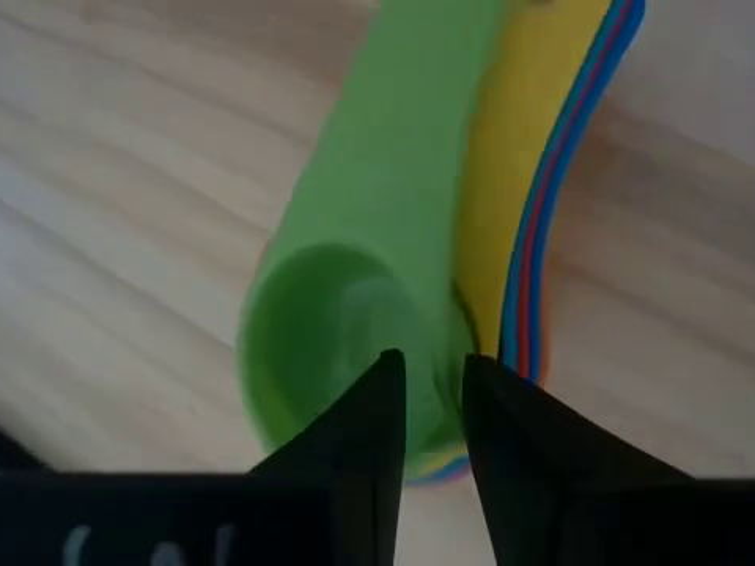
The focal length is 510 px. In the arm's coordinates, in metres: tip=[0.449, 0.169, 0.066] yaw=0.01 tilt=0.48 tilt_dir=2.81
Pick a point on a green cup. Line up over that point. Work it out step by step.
Green cup: pixel (349, 299)
Spot straight below the gripper: (515, 310)
Gap right in the picture ≈ -0.025 m
Gap up in the picture ≈ 0.014 m
Picture right, in the arm's axes = (cos(yaw), sin(yaw)) = (cos(0.01), sin(0.01)) = (1.000, 0.010)
Picture up, in the arm's axes = (-sin(yaw), cos(yaw)) = (-0.010, 1.000)
Move = gap right * picture right + gap up * picture up = -0.025 * (1.000, 0.010) + 0.014 * (-0.010, 1.000) = (-0.025, 0.014) m
New position = tip + move = (0.449, 0.169) + (-0.025, 0.014) = (0.424, 0.183) m
Length of the move = sqrt((-0.025)^2 + 0.014^2) = 0.029 m
Lined up to begin with (within 0.02 m)? 0.029 >= 0.02, so no
